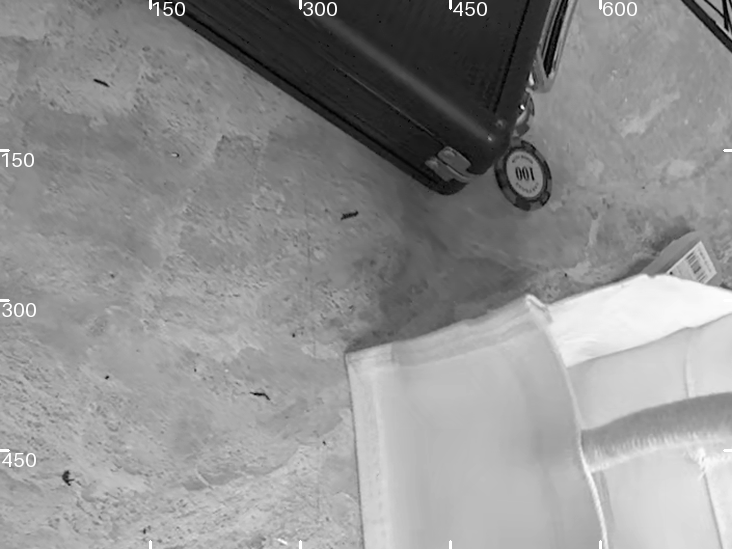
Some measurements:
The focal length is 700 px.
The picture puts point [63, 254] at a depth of 31.7 cm.
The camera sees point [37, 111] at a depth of 33.0 cm.
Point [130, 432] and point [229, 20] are 16.8 cm apart.
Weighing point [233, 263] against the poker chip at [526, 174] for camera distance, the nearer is point [233, 263].
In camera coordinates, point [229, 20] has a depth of 34.5 cm.
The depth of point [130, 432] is 30.6 cm.
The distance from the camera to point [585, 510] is 20.7 cm.
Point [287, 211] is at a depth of 35.8 cm.
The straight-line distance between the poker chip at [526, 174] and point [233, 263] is 18.5 cm.
